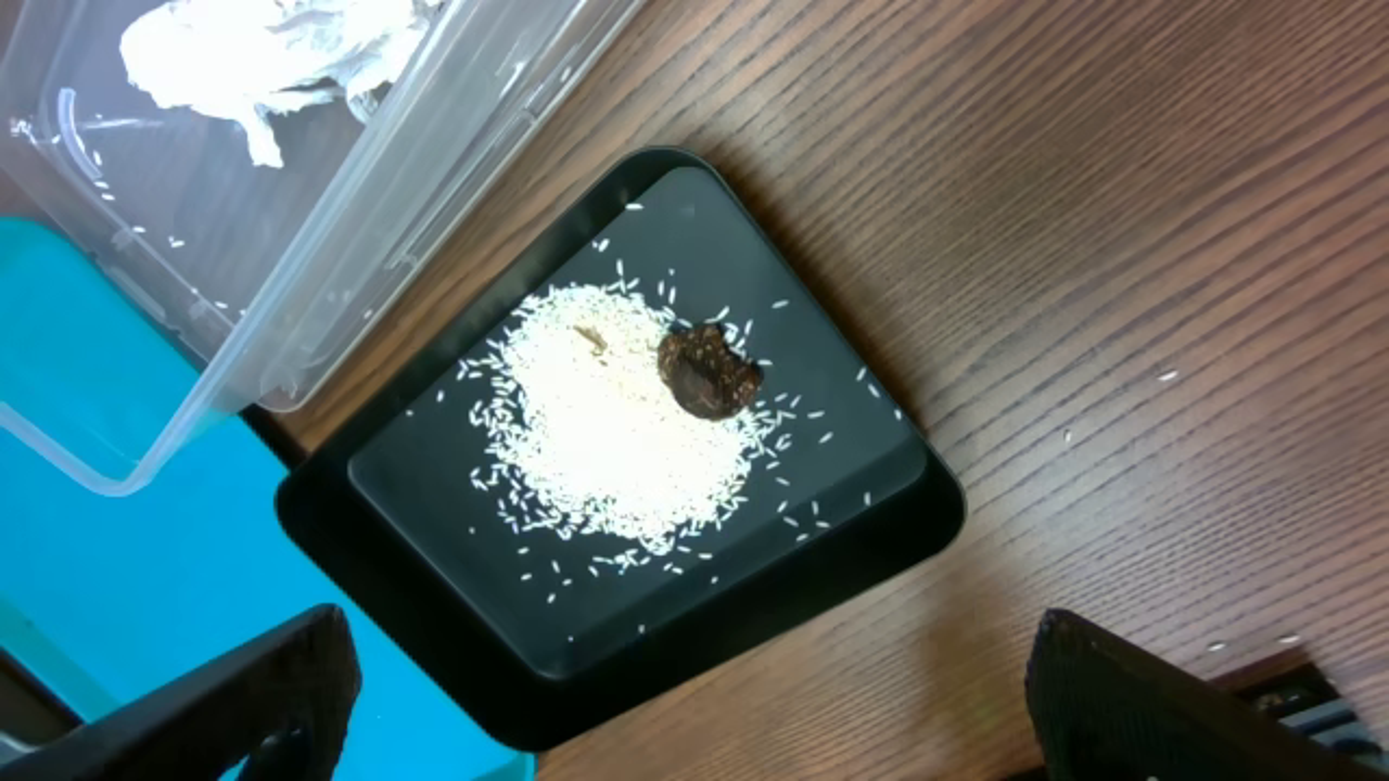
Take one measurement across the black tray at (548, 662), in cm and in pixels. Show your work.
True span: about 19.8 cm
Edges: (466, 308), (736, 651)
Apparent span = sqrt((736 - 466)^2 + (651 - 308)^2) = 437 px
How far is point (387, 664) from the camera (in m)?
0.413
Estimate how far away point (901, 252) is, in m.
0.270
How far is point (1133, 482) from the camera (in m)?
0.284
